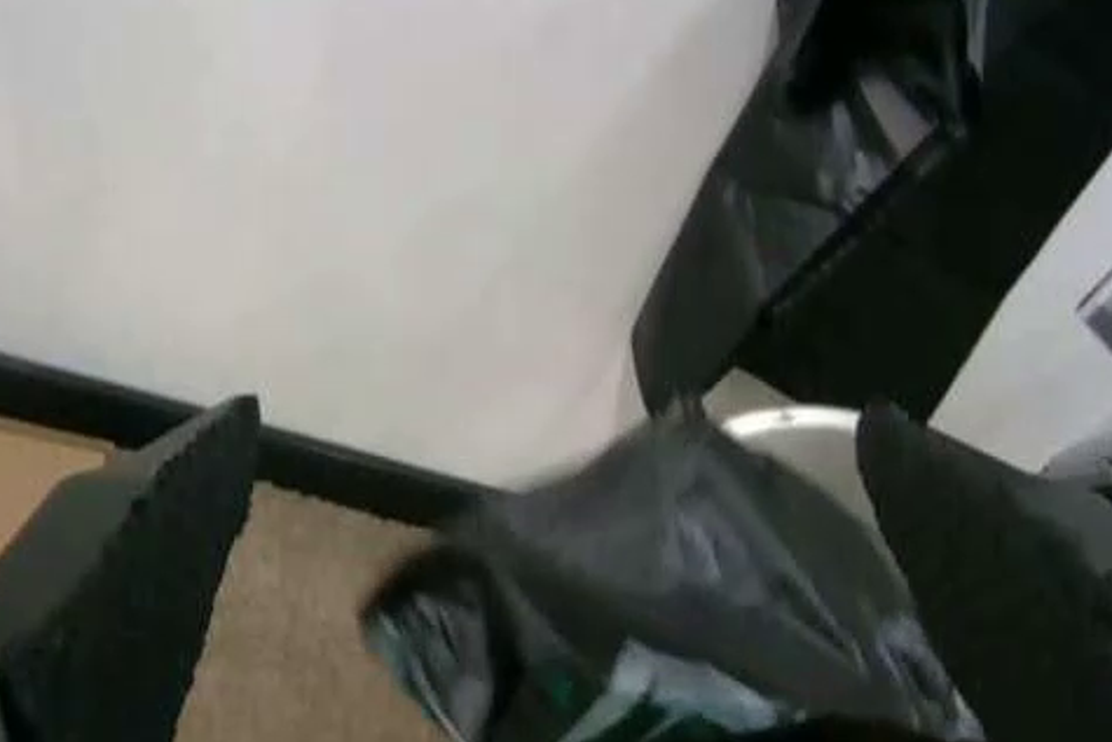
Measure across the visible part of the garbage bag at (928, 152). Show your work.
Real size ≈ 21.0 cm
Edge pixels: (775, 45), (1047, 236)
Apparent size = sqrt((1047 - 775)^2 + (236 - 45)^2) = 332 px
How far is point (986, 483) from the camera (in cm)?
9.5
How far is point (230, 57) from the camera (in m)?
0.511
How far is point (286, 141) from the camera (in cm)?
53.8
